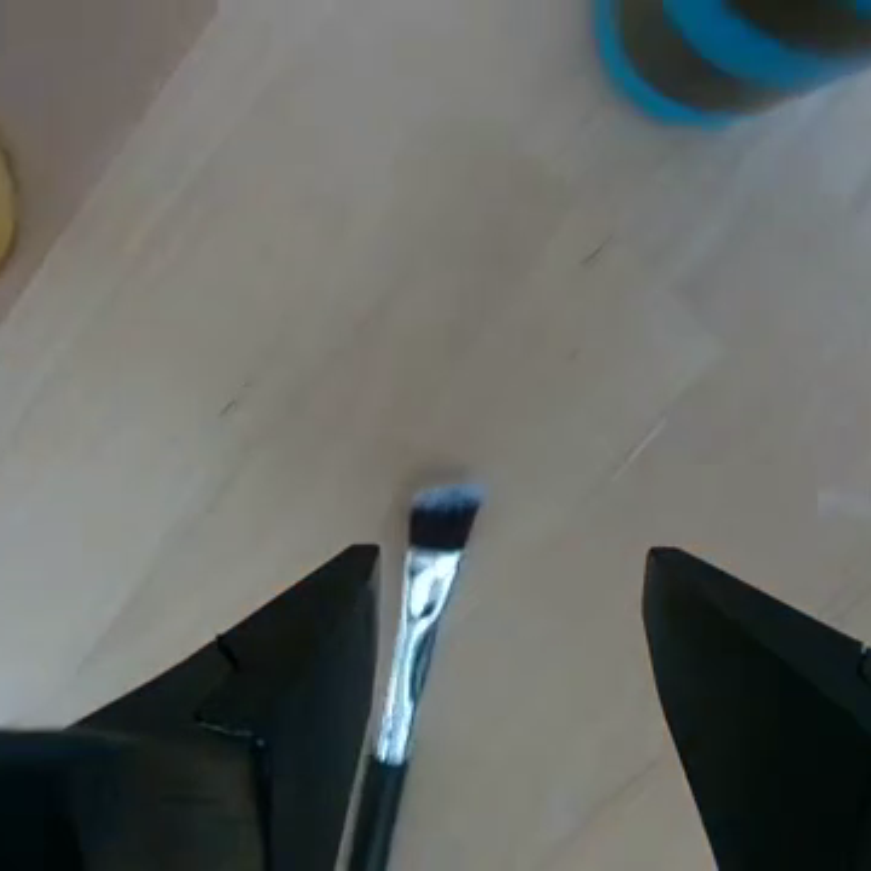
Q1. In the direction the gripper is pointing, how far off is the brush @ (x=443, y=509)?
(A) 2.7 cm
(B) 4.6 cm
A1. A

